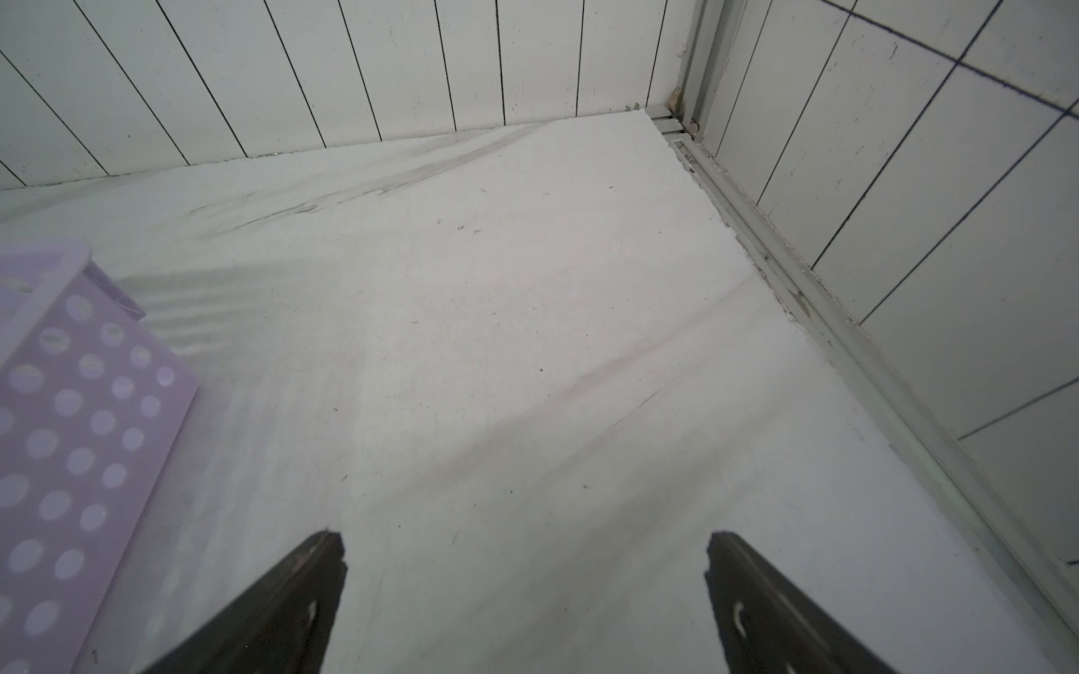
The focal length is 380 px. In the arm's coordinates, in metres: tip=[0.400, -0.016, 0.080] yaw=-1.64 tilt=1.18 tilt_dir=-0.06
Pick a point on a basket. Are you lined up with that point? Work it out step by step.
Basket: at (95, 387)
Where the gripper would land if it went straight down: (531, 598)
Error right in the picture ≈ -0.170 m
Error up in the picture ≈ 0.058 m
Picture right, in the arm's axes = (cos(yaw), sin(yaw)) = (cos(-1.64), sin(-1.64)) = (-0.069, -0.998)
Picture up, in the arm's axes = (-sin(yaw), cos(yaw)) = (0.998, -0.069)
Move = error right × picture right + error up × picture up = -0.170 × (-0.069, -0.998) + 0.058 × (0.998, -0.069) = (0.070, 0.166) m
Goal = tip + move = (0.400, -0.016) + (0.070, 0.166) = (0.470, 0.150) m
Length of the move = √(0.070² + 0.166²) = 0.180 m
Lined up (within 0.02 m)? 0.180 ≥ 0.02, so no
